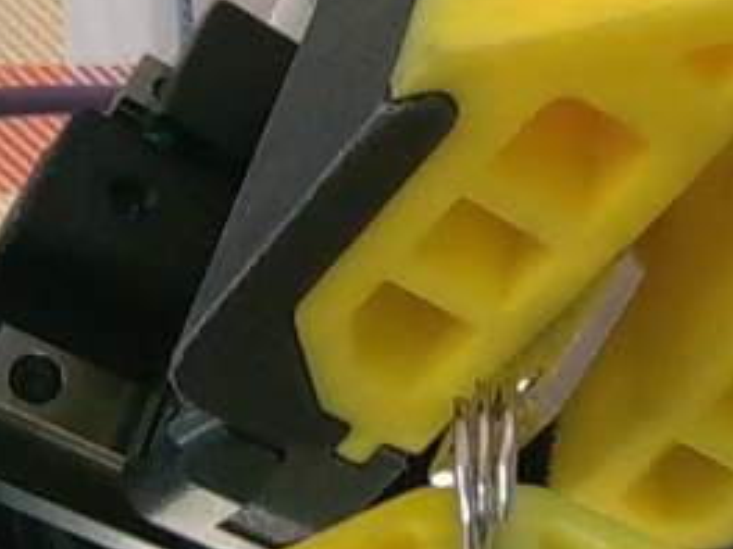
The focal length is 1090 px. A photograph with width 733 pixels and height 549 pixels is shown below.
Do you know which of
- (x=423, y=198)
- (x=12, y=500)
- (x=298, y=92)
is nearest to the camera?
(x=423, y=198)

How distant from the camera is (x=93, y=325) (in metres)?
0.135

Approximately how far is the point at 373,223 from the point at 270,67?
2.44 inches

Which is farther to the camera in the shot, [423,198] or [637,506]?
[637,506]

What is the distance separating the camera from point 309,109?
0.102 meters

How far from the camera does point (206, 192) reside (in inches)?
5.54

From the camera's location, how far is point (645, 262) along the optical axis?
0.384 feet

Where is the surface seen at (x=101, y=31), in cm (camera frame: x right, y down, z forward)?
(-18.7, -17.2, 77.3)

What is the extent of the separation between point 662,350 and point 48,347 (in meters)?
0.069

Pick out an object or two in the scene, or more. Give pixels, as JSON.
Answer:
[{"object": "key", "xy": [562, 350]}]

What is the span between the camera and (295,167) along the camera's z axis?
9.7 centimetres

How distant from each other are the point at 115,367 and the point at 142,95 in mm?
35

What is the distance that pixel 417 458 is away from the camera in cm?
11.5

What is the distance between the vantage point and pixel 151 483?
118 mm

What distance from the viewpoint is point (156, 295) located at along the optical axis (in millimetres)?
135

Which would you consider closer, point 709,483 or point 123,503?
point 709,483

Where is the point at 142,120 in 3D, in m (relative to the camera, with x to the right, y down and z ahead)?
(-0.029, -0.020, 0.143)
